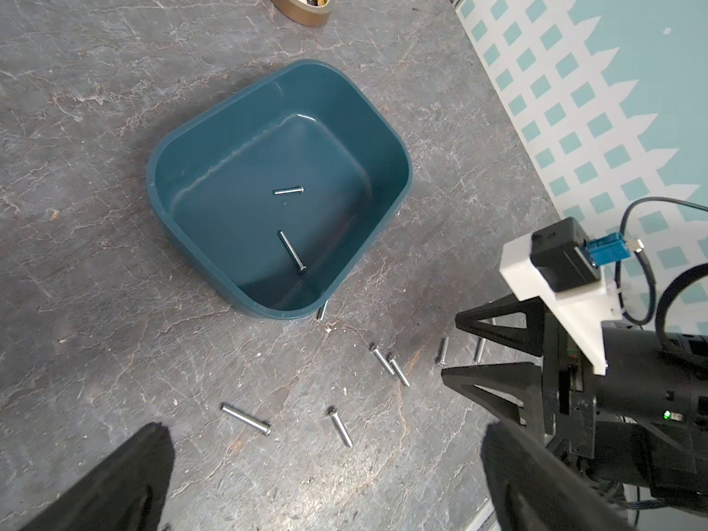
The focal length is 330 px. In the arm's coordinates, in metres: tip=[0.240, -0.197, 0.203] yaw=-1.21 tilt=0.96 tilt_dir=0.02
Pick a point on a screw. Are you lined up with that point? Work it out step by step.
Screw: at (333, 412)
Spot straight below the gripper: (216, 423)
Offset right in the picture ~ 0.098 m
Offset up in the picture ~ 0.008 m
Picture right, in the arm's axes = (cos(yaw), sin(yaw)) = (cos(-1.21), sin(-1.21)) = (0.353, -0.936)
Picture up, in the arm's axes = (-sin(yaw), cos(yaw)) = (0.936, 0.353)
Move = offset right * picture right + offset up * picture up = 0.098 * (0.353, -0.936) + 0.008 * (0.936, 0.353) = (0.042, -0.089) m
Goal = tip + move = (0.240, -0.197) + (0.042, -0.089) = (0.282, -0.286) m
Length of the move = sqrt(0.042**2 + (-0.089)**2) = 0.098 m
Lined up (within 0.02 m)? 0.098 >= 0.02, so no
